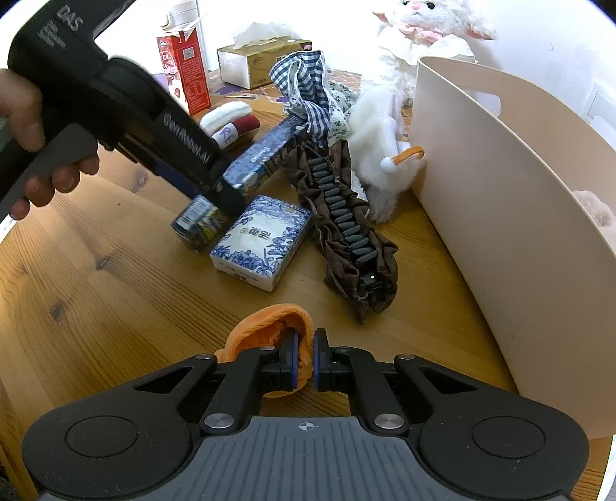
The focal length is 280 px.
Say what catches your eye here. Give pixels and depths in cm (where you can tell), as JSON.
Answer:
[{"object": "soft orange fabric ring", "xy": [270, 328]}, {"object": "blue-and-white patterned tissue packet", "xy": [262, 241], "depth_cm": 18.5}, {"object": "brown ruffled fabric strip", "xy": [347, 224], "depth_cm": 17.2}, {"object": "tall beige plastic bin", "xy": [520, 200], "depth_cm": 11.1}, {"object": "round wooden table", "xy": [96, 293], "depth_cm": 18.8}]

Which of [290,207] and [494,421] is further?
[290,207]

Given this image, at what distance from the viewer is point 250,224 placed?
19.3 centimetres

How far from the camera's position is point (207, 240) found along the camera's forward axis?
20.0 cm

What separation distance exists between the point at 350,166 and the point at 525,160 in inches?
4.80

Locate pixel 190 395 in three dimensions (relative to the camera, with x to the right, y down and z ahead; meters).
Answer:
(-0.030, 0.033, 0.067)

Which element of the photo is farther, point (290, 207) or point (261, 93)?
point (261, 93)

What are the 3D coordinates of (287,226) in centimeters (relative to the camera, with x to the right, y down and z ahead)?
(-1.2, -3.0, 19.3)

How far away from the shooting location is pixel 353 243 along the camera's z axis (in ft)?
0.535

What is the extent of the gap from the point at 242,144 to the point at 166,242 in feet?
0.453

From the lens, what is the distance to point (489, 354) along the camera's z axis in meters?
0.161

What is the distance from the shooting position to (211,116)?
241 mm

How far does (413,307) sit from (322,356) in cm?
10.5

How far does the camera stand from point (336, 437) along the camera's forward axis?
0.052m

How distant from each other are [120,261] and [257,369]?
0.625 ft

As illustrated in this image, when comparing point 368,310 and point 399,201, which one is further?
point 399,201

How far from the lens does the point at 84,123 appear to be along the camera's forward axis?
8.4 cm

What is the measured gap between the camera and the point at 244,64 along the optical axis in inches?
13.60
